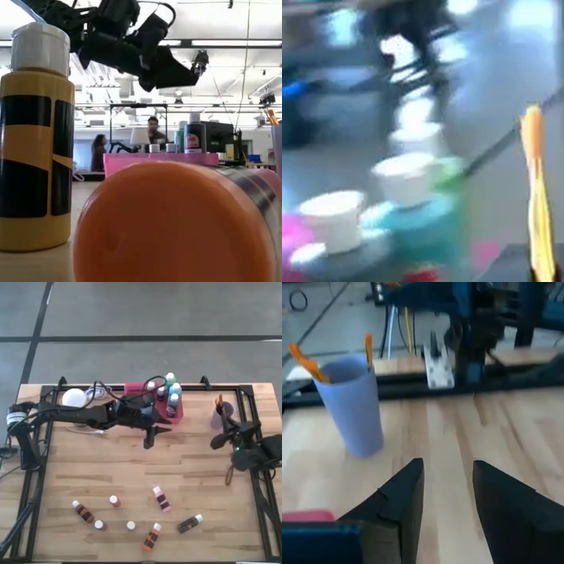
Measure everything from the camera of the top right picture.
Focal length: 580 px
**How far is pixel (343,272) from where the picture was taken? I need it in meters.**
0.28 m

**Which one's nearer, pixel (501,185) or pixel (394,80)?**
pixel (501,185)

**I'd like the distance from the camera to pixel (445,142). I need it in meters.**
3.41 m

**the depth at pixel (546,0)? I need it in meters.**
5.70 m

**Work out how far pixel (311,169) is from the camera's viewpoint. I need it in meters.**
3.40 m

